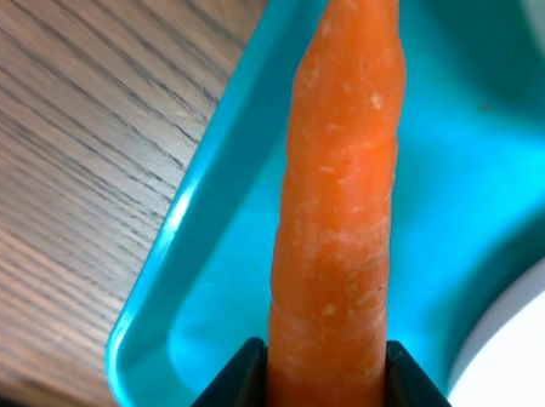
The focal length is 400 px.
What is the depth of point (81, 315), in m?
0.14
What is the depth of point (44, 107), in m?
0.11
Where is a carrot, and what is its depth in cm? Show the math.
Location: (330, 252)
Endpoints: (280, 214), (389, 221)
Size in the image = √((389 - 280)² + (221 - 214)²) = 109 px
Actual size ≈ 2.2 cm
Distance = focal length × actual size / size in the image = 400 × 2.2 / 109 = 8.1 cm
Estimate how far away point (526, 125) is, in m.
0.10
